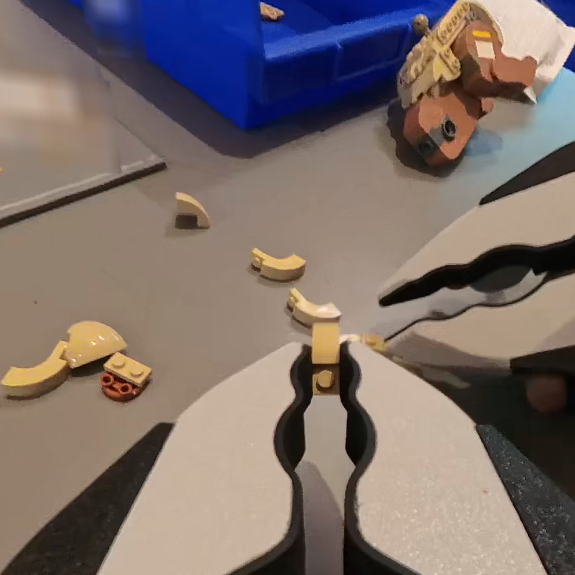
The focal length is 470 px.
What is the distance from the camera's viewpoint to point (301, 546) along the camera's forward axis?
69mm

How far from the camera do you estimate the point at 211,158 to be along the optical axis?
30.2cm

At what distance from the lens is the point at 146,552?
0.209 ft

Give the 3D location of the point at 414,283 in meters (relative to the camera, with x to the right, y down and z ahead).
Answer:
(0.054, 0.001, 0.197)

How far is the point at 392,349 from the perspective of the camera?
0.646 feet

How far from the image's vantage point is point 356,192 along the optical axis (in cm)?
30.2

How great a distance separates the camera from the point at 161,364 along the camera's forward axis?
19.5 centimetres

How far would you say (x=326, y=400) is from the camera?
19.3 cm

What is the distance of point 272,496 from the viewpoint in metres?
0.073

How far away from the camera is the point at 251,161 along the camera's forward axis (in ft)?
1.003
